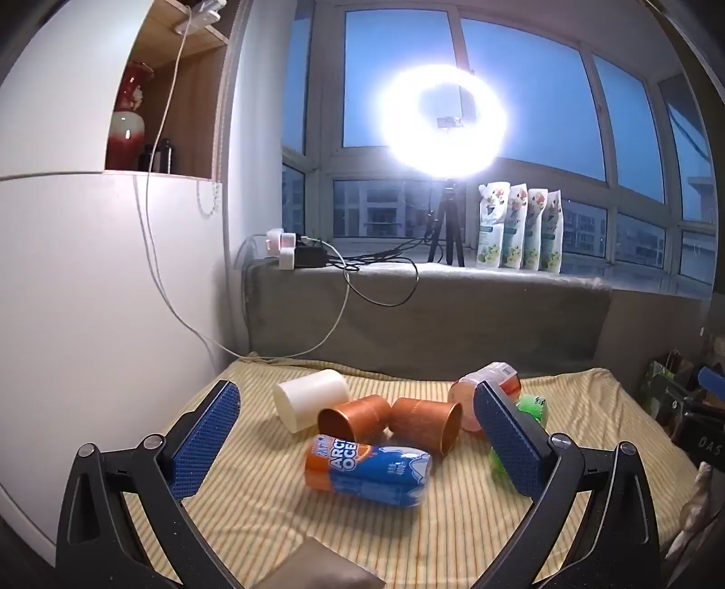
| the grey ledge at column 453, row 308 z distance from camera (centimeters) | 51.3 |
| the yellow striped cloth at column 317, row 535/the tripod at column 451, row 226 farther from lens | tripod |
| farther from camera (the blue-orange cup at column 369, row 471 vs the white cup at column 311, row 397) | white cup |
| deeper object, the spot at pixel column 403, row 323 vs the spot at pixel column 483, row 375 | spot at pixel column 403, row 323 |
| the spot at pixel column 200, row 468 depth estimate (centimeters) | 6.8 |
